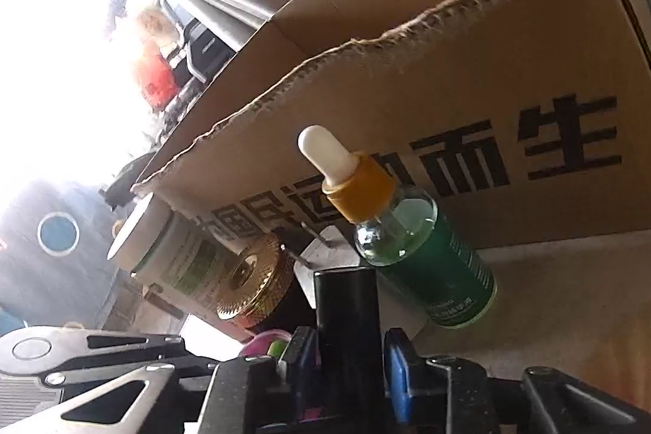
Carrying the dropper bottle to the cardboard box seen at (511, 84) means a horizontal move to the right in the frame.
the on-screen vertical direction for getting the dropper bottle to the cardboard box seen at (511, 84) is up
